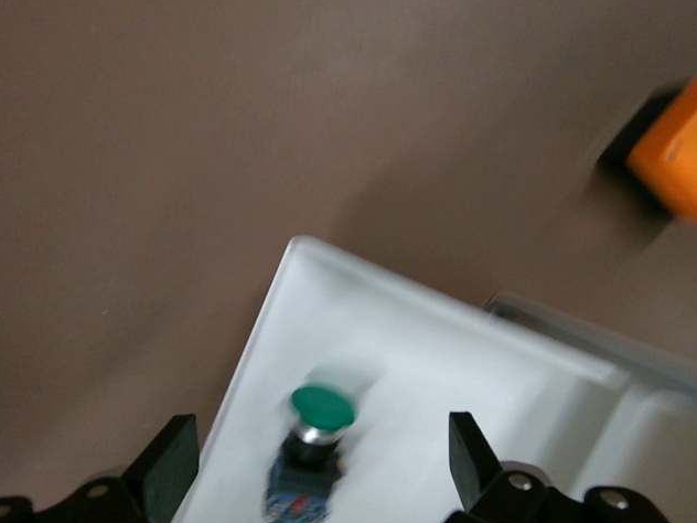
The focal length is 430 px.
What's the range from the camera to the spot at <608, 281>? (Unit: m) Its depth is about 0.350 metres.
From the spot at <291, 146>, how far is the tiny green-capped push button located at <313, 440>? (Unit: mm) The distance is about 208 millimetres.
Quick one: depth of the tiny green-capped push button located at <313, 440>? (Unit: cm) About 29.7 centimetres from the camera.
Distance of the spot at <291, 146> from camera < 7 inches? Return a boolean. false
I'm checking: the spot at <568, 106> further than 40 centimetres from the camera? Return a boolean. false
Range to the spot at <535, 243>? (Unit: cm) The depth is 33.8 centimetres.
